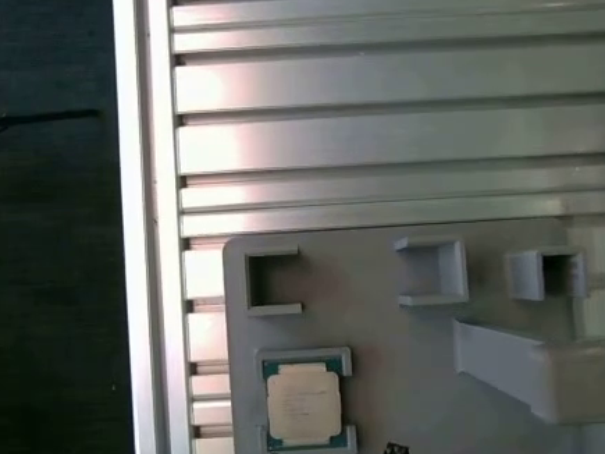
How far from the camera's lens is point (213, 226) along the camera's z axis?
35.5 cm

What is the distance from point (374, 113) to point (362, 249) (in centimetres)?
8.9

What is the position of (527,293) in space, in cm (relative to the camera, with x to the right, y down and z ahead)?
(13.1, 3.8, 31.8)

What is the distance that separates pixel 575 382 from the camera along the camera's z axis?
8.00 inches

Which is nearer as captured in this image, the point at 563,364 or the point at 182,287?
the point at 563,364

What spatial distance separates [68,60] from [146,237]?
1049mm

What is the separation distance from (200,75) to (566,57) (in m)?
0.238

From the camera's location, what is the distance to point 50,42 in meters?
1.242

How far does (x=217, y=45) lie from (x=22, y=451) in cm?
112.4

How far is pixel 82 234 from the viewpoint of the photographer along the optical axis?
1.194m

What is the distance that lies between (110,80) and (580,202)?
1105 mm

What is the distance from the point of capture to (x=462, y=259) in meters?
0.308

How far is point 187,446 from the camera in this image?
340 mm

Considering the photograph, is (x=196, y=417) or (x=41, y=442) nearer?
(x=196, y=417)

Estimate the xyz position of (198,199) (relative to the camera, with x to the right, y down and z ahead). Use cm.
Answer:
(-6.7, -1.7, 35.7)

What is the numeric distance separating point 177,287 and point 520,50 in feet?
0.885

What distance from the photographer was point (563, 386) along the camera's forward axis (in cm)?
20.3

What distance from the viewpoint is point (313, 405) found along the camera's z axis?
322 millimetres

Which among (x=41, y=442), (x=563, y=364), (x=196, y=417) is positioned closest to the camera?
(x=563, y=364)

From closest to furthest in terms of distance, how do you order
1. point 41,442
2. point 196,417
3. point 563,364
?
point 563,364 < point 196,417 < point 41,442

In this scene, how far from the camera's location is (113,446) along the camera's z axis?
3.750 ft

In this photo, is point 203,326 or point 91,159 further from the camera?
point 91,159

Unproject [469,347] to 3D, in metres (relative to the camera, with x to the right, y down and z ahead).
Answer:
(0.098, 0.071, 0.321)
